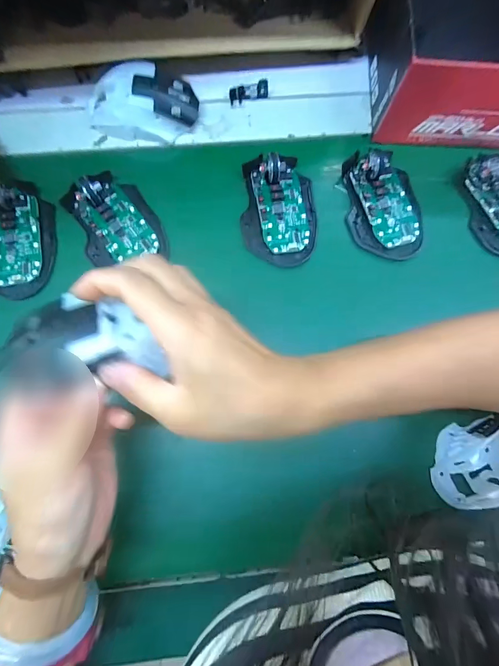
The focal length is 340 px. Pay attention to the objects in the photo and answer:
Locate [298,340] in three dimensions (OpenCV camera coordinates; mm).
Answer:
(49, 7, 344)

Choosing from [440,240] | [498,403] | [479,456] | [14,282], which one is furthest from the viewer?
[440,240]

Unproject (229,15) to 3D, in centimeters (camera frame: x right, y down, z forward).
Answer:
(-2.1, -32.9, 34.7)

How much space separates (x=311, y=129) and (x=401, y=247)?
6.44 inches

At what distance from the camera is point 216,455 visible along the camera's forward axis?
30.6 cm

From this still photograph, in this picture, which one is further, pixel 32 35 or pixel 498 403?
pixel 32 35

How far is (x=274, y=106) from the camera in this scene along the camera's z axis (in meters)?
0.370

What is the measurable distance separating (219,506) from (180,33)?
475mm

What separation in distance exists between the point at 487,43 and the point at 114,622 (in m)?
0.680

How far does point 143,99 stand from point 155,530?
1.296ft

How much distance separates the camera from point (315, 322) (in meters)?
0.344

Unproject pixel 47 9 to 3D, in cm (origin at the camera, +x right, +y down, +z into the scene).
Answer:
(-19.6, -31.5, 32.5)

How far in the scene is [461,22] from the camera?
1.258ft

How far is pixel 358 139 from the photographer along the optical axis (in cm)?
37.5

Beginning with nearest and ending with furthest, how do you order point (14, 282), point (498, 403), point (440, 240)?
1. point (498, 403)
2. point (14, 282)
3. point (440, 240)

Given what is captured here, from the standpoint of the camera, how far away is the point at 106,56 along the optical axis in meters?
0.365

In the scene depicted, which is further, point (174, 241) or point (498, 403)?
point (174, 241)

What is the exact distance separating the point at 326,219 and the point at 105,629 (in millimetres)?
395

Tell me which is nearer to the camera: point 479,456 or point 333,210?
point 479,456

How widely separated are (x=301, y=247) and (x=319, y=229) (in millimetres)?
30

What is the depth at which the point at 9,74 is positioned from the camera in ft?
1.124

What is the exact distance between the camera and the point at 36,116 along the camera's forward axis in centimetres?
36.3

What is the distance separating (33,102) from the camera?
0.366 m
